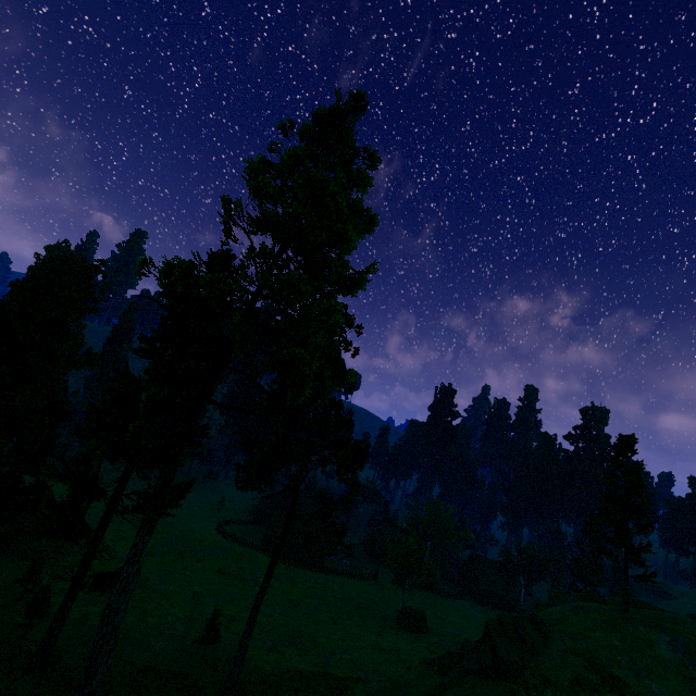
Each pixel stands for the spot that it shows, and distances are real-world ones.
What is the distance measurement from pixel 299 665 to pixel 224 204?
1487 inches

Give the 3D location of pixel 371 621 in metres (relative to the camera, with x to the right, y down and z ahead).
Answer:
(3.02, 35.37, 45.00)

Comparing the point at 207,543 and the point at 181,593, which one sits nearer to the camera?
the point at 181,593

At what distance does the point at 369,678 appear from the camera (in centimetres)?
2980

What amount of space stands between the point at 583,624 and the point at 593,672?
7193mm

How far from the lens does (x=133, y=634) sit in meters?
30.4

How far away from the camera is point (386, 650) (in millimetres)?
35500

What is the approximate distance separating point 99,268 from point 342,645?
59267mm

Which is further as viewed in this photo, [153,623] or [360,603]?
[360,603]

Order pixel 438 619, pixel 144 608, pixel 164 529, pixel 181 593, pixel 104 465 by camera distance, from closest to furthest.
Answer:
pixel 144 608 → pixel 181 593 → pixel 438 619 → pixel 164 529 → pixel 104 465

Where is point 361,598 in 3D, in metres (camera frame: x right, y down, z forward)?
(2.06, 37.91, 52.62)

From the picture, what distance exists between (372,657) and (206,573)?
83.2 ft

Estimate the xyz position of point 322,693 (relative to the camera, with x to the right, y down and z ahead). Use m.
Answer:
(-1.94, 26.26, 26.47)

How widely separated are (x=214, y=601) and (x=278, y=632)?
875cm

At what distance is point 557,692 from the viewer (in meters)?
21.8

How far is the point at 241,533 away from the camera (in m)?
71.7

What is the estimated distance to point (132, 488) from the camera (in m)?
75.4

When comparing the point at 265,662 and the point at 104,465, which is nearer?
the point at 265,662

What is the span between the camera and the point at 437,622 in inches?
2045

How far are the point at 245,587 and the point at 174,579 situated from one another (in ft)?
29.9

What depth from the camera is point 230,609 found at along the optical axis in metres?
39.3

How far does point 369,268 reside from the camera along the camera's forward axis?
20.2m

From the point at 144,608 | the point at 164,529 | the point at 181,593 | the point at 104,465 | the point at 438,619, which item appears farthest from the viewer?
the point at 104,465
